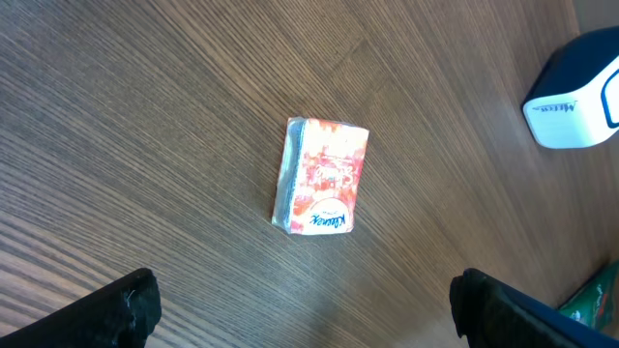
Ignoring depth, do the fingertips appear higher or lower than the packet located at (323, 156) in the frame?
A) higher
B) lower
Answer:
B
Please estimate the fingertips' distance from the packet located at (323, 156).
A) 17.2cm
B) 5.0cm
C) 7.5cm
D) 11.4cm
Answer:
D
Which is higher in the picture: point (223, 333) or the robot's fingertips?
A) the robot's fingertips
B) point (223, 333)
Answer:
A
